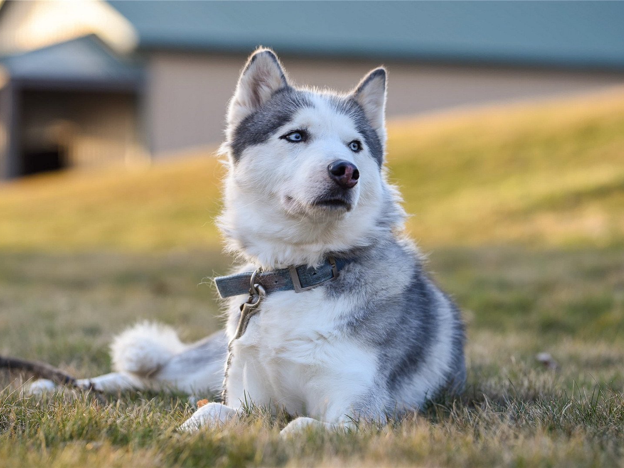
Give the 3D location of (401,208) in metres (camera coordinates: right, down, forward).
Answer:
(0.48, -0.14, 3.73)

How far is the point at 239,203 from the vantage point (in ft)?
11.7

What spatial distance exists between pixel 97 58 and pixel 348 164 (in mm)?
23055

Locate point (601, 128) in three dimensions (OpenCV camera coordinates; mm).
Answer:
(7472, -2733, 17787)

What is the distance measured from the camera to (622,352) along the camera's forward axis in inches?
209

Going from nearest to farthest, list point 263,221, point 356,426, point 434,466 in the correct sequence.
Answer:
point 434,466
point 356,426
point 263,221

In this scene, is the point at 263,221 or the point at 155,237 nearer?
the point at 263,221

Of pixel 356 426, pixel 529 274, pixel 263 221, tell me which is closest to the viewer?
pixel 356 426

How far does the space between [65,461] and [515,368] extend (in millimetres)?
2952

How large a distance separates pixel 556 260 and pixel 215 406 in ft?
23.8

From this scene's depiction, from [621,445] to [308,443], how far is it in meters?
1.21

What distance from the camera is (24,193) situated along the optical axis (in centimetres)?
2159

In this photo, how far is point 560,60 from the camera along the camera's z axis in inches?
1066

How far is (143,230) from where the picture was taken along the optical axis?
15.4 metres

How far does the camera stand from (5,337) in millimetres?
5519

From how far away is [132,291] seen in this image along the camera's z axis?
914 cm

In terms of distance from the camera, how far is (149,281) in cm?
982

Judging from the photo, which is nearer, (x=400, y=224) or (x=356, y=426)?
(x=356, y=426)

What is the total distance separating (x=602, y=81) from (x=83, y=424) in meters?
29.2

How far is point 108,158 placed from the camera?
86.9 ft

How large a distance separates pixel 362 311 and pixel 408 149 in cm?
1682

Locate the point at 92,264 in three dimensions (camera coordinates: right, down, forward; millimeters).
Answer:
(-3525, 492, 11106)

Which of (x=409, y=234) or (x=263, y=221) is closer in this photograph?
(x=263, y=221)
